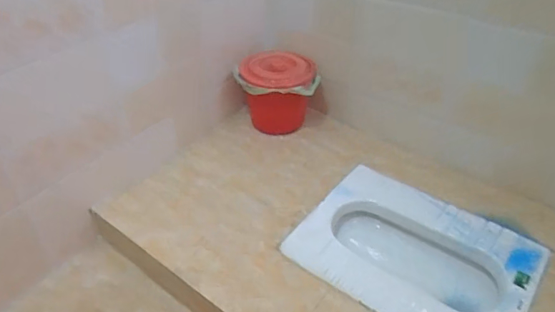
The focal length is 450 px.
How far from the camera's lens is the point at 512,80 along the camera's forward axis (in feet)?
3.666

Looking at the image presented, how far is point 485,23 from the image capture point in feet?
3.523

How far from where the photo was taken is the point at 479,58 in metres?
1.130

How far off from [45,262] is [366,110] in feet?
3.127

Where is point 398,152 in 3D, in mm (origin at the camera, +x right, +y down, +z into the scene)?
(324, -10, 1219)

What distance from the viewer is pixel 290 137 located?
135.0cm

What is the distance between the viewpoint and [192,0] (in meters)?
1.333

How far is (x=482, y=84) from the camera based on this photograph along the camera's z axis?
45.48 inches

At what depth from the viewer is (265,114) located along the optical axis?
137.6 cm

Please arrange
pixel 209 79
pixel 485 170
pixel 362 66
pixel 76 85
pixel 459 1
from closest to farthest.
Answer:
pixel 76 85
pixel 459 1
pixel 485 170
pixel 362 66
pixel 209 79

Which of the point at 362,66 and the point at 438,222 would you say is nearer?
the point at 438,222

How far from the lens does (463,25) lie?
1094mm

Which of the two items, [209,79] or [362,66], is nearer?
[362,66]

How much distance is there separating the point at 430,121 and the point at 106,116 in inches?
33.65

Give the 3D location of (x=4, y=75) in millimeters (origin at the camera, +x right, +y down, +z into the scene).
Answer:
(-514, -152, 824)

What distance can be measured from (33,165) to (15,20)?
0.311 metres

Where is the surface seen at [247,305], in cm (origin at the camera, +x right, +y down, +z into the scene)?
(-6.1, 30.6, 92.5)

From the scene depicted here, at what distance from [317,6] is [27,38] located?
778mm

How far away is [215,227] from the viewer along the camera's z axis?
1.072 meters

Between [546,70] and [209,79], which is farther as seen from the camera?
[209,79]

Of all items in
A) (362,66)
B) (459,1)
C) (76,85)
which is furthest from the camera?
(362,66)

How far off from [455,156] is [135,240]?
33.36 inches

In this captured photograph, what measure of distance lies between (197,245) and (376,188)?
48.2 cm
